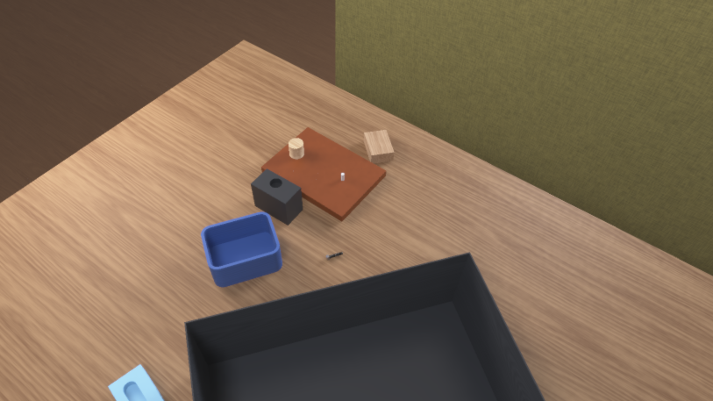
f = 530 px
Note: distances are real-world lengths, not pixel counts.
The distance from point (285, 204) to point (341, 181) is 0.118m.
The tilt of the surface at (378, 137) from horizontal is 0°.
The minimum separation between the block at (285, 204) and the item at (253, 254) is 0.025m.
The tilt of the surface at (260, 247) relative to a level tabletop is 0°.
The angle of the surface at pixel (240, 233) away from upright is 1°.
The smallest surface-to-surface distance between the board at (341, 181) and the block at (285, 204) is 0.018m.
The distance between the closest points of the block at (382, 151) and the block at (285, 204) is 0.145m.
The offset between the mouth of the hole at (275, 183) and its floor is 0.010m.
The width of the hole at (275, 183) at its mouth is 0.019m.
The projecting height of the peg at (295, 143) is 0.024m.
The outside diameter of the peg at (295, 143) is 0.024m.
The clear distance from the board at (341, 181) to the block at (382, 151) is 0.007m.
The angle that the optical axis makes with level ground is 51°.
